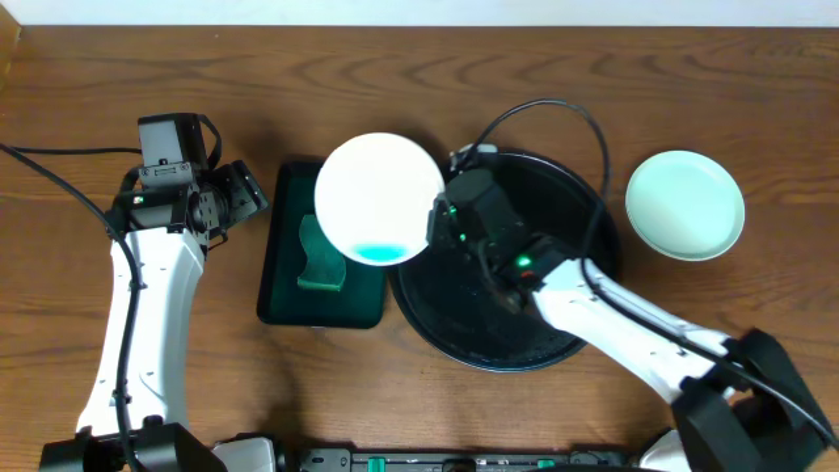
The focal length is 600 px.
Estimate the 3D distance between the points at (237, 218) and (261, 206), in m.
0.04
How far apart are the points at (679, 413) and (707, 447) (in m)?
0.03
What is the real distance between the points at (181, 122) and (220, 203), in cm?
10.1
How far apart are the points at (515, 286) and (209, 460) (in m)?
0.32
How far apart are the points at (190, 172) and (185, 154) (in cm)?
2.5
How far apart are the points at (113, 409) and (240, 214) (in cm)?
33.3
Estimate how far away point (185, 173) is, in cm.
58.2
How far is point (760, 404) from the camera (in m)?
0.47
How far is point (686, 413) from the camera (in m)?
0.42
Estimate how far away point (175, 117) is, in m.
0.58
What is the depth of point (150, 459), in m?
0.39
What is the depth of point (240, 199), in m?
0.71
